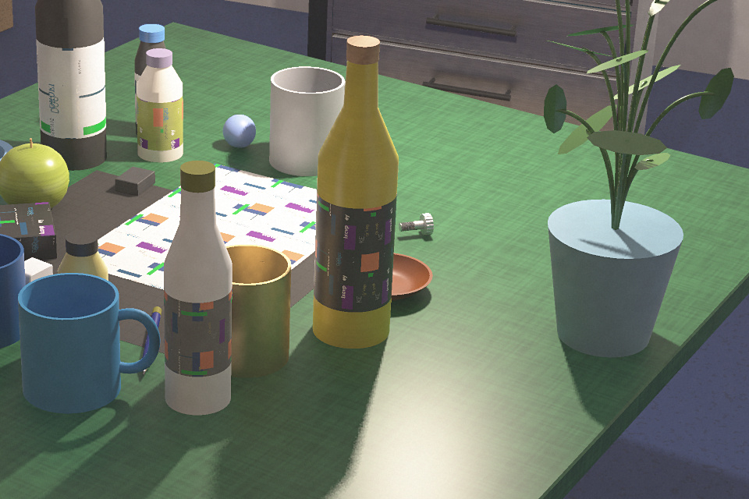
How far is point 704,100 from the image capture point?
1.667 m

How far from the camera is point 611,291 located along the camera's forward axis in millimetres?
1699

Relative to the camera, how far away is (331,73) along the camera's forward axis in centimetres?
211.5

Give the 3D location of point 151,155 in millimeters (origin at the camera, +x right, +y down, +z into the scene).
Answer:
(-261, -110, 2110)

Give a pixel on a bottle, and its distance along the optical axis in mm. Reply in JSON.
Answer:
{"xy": [159, 109], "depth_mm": 2083}

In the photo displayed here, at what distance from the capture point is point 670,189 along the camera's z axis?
82.99 inches

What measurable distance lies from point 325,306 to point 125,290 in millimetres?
227

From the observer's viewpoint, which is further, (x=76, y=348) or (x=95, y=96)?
(x=95, y=96)

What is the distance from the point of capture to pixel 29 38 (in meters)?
4.183

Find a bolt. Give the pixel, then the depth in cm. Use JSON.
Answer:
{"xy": [420, 224], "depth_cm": 195.9}

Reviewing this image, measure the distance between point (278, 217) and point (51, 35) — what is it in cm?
32.7

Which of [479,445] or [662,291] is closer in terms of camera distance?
[479,445]

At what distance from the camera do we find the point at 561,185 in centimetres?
210.2

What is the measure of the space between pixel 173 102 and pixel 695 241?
2.027ft

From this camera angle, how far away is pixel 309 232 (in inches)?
77.22

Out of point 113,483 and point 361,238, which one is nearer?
point 113,483

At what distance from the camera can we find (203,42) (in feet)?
8.138

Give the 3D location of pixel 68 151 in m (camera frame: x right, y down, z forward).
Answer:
(-0.353, -0.113, 2.071)

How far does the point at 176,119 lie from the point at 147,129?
0.117 ft
